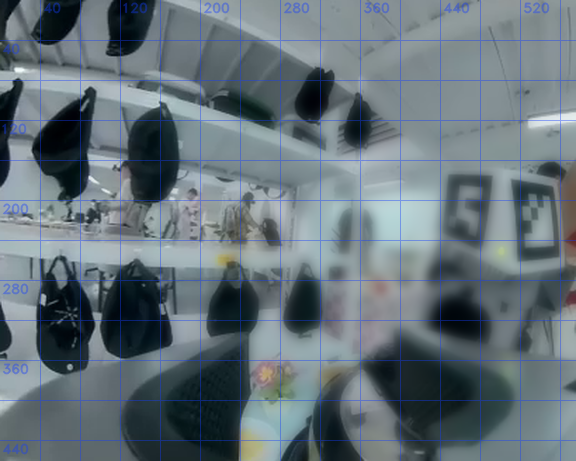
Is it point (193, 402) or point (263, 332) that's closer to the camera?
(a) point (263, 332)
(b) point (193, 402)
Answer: b
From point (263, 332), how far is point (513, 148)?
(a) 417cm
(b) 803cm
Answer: a
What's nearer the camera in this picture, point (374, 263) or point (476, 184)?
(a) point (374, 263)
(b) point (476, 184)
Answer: b
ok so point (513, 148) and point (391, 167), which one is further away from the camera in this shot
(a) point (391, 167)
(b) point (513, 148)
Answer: a
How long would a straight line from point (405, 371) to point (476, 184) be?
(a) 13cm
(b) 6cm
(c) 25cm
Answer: a
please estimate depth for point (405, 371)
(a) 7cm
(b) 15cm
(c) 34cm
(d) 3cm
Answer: a
